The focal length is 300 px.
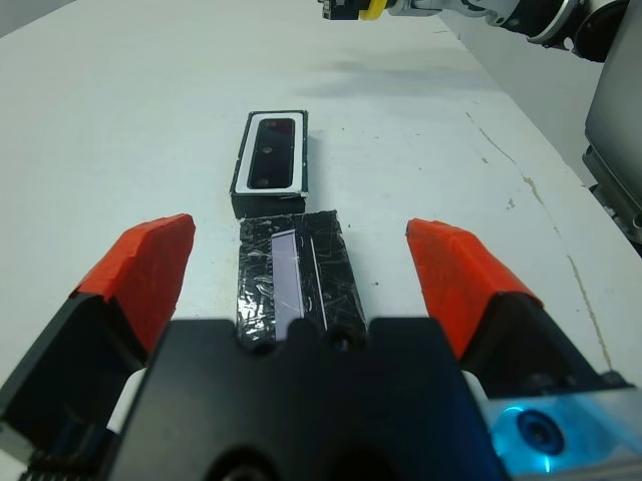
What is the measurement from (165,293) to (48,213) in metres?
0.199

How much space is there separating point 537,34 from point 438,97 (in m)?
0.114

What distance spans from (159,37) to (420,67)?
1.384ft

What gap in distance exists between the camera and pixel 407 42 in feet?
1.372

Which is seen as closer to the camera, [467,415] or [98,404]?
[467,415]

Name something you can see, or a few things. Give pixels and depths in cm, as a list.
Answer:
- box [272, 165]: 21.2 cm
- lid [293, 282]: 14.6 cm

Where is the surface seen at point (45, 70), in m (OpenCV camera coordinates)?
(-0.369, -0.262, 0.422)

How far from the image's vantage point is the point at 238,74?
37.5 cm

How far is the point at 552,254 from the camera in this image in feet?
0.582

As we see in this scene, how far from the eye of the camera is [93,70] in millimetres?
409

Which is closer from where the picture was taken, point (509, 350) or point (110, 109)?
point (509, 350)

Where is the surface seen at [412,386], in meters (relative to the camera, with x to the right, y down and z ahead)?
(0.018, 0.021, 0.048)

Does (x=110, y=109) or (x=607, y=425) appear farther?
(x=110, y=109)

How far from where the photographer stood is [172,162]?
25.9 cm

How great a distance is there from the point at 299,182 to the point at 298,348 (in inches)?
6.07

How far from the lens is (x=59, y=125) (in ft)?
1.035

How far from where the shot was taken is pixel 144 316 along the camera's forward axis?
0.283 ft

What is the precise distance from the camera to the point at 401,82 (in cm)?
33.7
